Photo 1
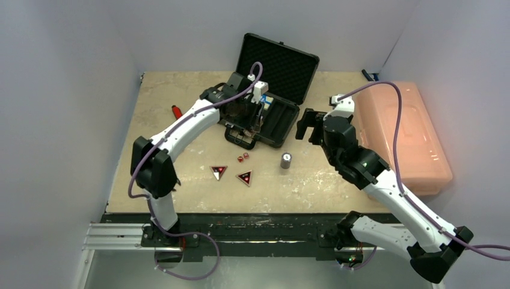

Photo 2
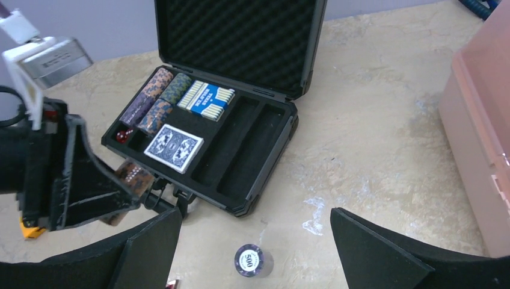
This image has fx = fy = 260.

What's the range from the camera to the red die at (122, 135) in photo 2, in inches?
19.9 in
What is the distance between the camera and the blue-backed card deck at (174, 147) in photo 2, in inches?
17.7 in
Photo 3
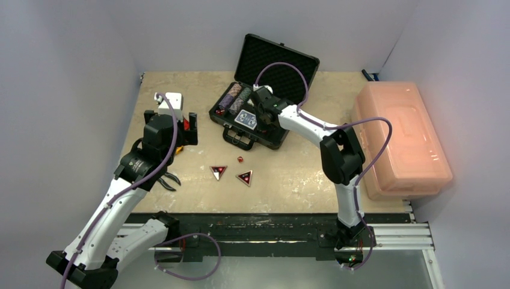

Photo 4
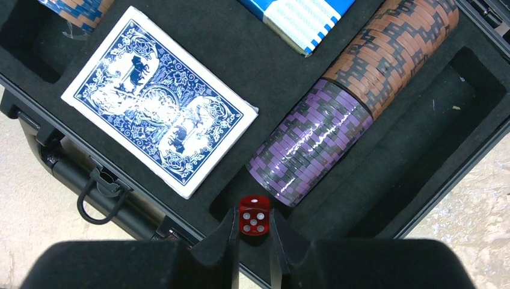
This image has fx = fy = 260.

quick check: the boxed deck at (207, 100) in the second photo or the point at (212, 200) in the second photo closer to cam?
the point at (212, 200) in the second photo
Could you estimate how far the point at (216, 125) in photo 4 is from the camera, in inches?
5.8 in
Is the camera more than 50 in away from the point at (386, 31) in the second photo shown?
no
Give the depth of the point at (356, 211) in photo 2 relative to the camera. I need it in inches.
15.6 in
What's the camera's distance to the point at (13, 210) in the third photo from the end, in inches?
21.3 in
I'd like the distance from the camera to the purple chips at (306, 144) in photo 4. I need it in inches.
5.5 in
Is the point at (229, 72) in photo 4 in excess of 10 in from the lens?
no
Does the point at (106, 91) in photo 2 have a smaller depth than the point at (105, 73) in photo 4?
no
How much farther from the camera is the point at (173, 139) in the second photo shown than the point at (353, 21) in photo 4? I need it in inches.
12.4 in
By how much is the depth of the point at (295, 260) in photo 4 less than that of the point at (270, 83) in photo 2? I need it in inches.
15.9 in
